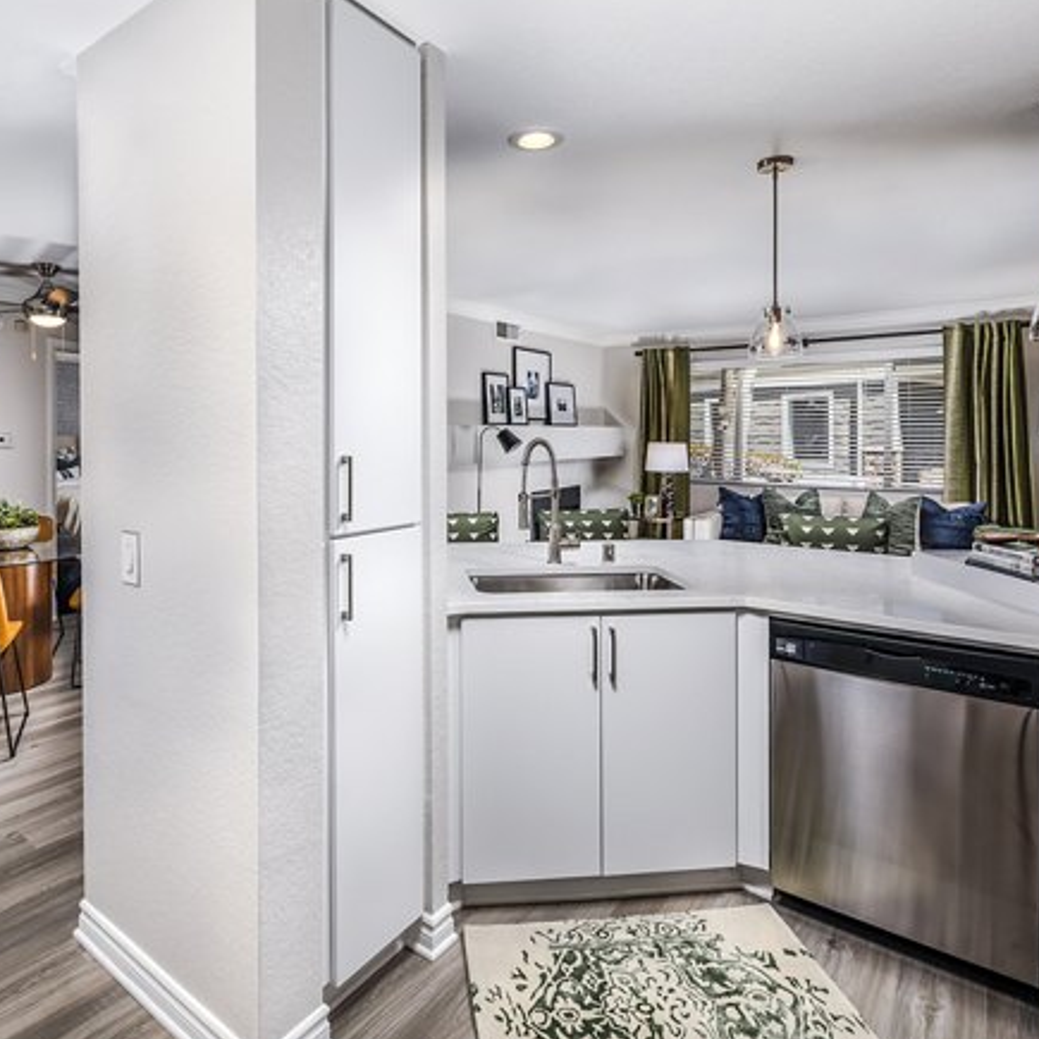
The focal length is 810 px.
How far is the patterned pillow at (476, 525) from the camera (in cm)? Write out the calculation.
Edges: (447, 527), (499, 526)
Actual span ~ 31.8 cm
Span in the image = sqrt((499 - 447)**2 + (527 - 526)**2) = 52 px
Distance from the camera = focal length * actual span / span in the image = 810 * 31.8 / 52 = 495.3 cm
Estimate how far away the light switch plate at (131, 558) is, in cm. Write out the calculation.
Edges: (130, 531), (131, 586)
Actual span ~ 13.0 cm
Span in the image = sqrt((131 - 130)**2 + (586 - 531)**2) = 55 px
Distance from the camera = focal length * actual span / span in the image = 810 * 13.0 / 55 = 191.5 cm
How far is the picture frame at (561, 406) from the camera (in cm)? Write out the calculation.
Edges: (561, 381), (561, 425)
Actual span ~ 39.9 cm
Span in the image = 425 - 381 = 44 px
Distance from the camera = focal length * actual span / span in the image = 810 * 39.9 / 44 = 734.5 cm
